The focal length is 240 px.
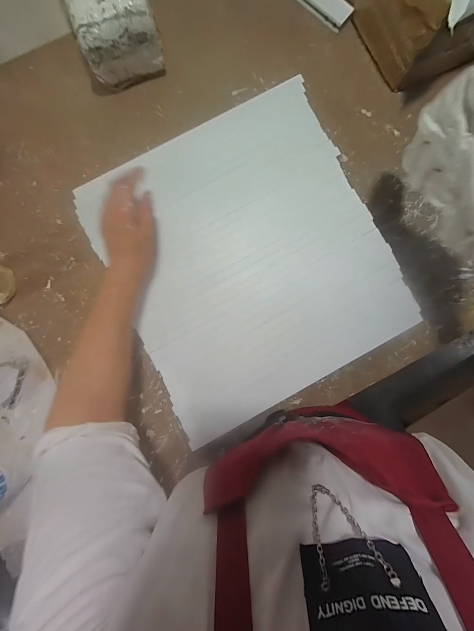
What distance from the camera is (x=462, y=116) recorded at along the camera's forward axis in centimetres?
24.6

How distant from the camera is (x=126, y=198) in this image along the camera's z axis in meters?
0.306

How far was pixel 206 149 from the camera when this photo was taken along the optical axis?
15.66 inches

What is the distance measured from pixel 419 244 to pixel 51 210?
2.189 ft

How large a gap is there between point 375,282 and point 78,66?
646mm

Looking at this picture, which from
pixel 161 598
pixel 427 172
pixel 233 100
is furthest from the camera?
pixel 233 100

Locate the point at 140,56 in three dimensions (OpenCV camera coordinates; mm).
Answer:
(-157, -426, 400)

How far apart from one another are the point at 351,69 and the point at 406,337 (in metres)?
0.516

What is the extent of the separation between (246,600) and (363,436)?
17.5cm

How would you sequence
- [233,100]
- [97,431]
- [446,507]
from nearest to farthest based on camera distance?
[446,507], [97,431], [233,100]

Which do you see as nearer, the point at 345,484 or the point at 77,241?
the point at 345,484

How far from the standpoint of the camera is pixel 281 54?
465 mm

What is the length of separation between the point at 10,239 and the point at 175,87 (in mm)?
406

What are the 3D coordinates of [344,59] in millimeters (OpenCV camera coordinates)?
(204, -488, 464)

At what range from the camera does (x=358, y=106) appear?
1.515 feet

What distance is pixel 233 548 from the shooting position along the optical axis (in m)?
0.180

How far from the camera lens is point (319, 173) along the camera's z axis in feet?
1.321

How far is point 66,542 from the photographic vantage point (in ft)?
0.579

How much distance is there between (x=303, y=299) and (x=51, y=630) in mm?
405

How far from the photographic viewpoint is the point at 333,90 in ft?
1.512

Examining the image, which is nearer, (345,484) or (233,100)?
(345,484)

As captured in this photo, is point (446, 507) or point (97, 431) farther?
point (97, 431)

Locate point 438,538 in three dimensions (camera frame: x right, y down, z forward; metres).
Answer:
(0.135, 0.150, 0.164)
